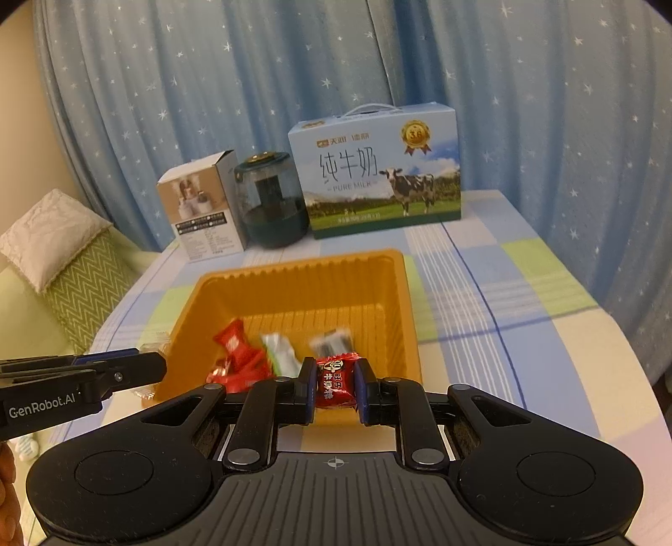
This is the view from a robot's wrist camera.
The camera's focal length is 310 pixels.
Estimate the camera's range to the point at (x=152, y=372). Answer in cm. 15.0 centimetres.
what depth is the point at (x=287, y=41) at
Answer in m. 0.591 metres.
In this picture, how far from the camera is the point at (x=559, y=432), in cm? 5.6 centimetres.
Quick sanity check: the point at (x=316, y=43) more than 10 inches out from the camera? Yes.
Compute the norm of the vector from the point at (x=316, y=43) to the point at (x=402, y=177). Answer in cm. 47.4 centimetres.
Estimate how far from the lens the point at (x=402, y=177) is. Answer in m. 0.500 metres.
